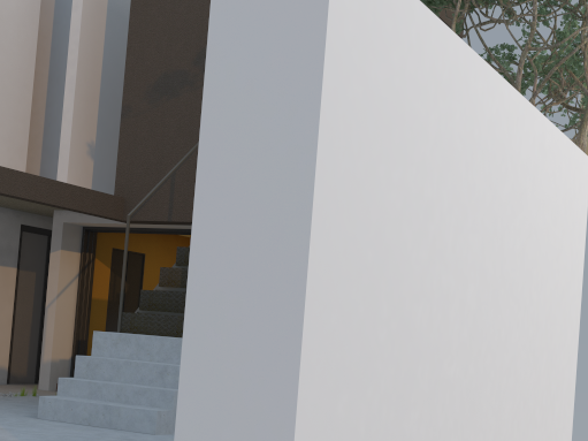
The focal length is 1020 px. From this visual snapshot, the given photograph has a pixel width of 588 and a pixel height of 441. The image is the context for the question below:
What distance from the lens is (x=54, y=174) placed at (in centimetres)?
1367

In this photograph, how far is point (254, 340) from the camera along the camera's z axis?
3508 mm

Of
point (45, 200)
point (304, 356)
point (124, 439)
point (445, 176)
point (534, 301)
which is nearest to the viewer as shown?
point (304, 356)

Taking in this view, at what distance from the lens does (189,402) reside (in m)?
3.60

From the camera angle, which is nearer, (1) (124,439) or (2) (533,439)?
(2) (533,439)

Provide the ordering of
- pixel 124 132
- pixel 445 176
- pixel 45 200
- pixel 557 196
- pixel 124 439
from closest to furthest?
1. pixel 445 176
2. pixel 557 196
3. pixel 124 439
4. pixel 45 200
5. pixel 124 132

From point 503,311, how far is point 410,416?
1.37 metres

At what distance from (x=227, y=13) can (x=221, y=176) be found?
60 centimetres

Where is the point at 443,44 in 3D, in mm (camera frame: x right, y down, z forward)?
(663, -775, 4551)

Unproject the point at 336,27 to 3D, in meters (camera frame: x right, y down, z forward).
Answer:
(0.15, -0.67, 3.61)

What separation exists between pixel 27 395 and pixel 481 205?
7438 millimetres

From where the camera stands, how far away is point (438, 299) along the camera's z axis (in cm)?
458

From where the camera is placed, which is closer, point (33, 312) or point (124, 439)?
point (124, 439)

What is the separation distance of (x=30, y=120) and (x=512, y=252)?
9.79 m

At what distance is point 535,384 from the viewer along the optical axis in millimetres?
6113

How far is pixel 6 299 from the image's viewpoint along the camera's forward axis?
1273 centimetres

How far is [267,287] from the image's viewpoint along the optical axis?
11.5ft

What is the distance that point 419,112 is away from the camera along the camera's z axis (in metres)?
4.32

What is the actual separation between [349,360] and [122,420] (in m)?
4.36

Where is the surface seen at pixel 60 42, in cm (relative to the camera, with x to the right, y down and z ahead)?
(-312, -237, 1393)

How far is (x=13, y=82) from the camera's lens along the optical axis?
42.2ft

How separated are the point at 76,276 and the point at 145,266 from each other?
4.62 feet

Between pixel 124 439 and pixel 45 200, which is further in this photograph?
pixel 45 200
